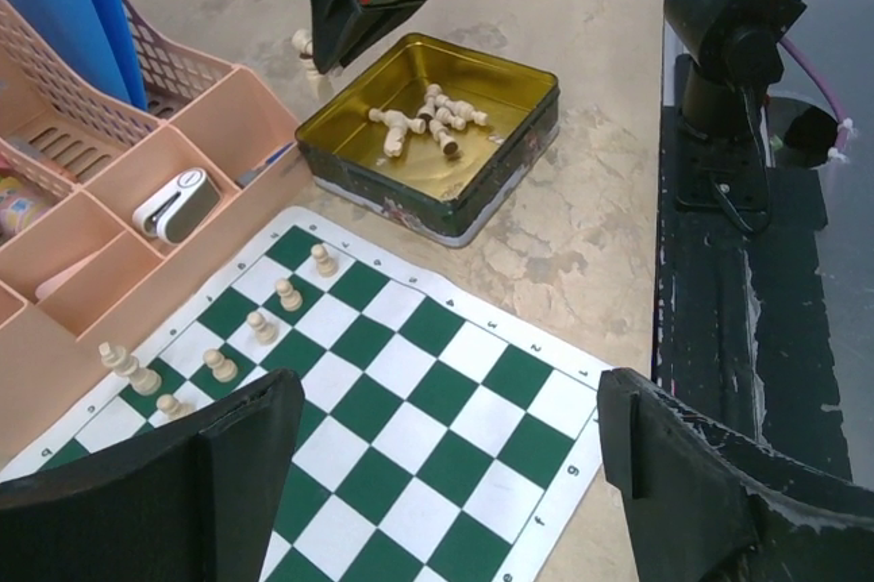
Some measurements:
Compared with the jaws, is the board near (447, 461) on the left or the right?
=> From what I can see, left.
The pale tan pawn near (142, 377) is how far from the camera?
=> Its depth is about 40.4 cm.
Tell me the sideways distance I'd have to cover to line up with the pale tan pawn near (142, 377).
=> Something like 23.4 cm to the left.
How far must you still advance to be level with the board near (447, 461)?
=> 8.3 cm forward.
